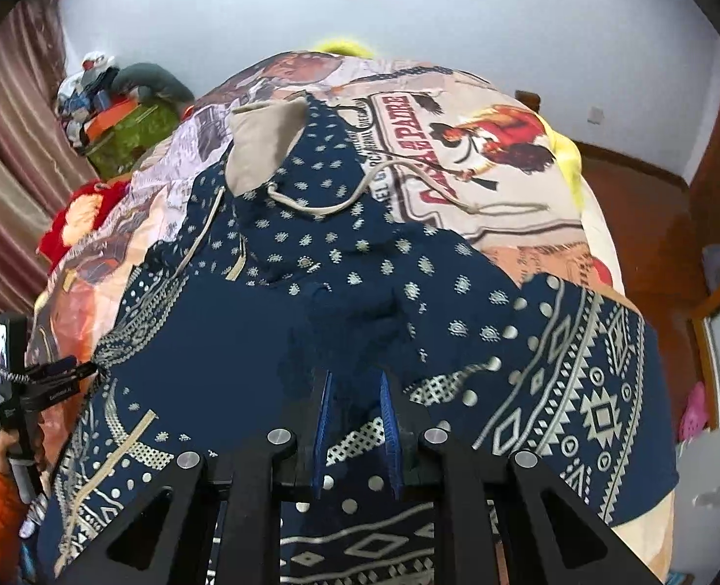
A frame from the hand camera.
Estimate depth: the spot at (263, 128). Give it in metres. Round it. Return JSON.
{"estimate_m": 0.28}
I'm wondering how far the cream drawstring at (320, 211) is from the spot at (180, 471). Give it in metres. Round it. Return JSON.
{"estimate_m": 0.22}
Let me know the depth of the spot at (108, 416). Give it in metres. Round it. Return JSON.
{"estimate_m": 0.19}
